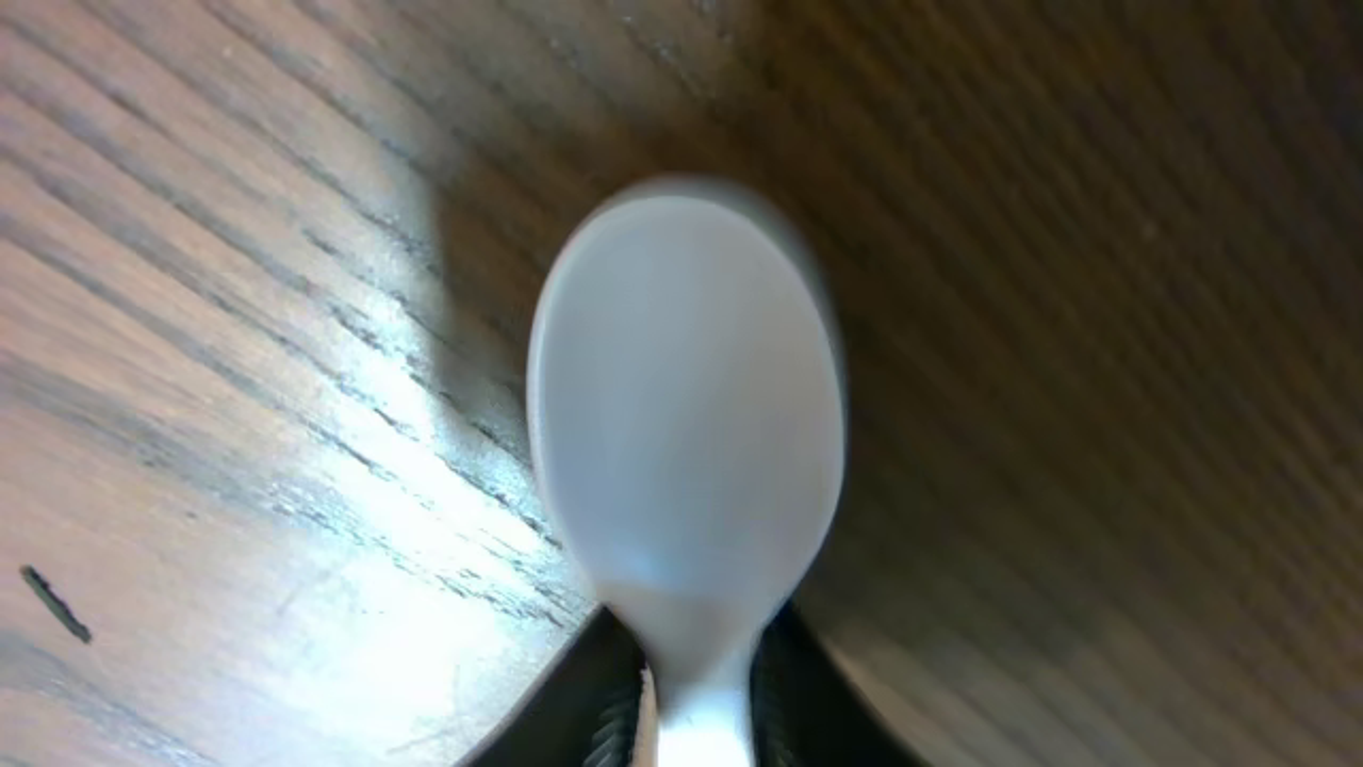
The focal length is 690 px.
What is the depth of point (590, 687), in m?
0.07
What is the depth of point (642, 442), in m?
0.08
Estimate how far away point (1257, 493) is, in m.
0.09
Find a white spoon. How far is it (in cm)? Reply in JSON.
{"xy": [688, 414], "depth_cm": 7.7}
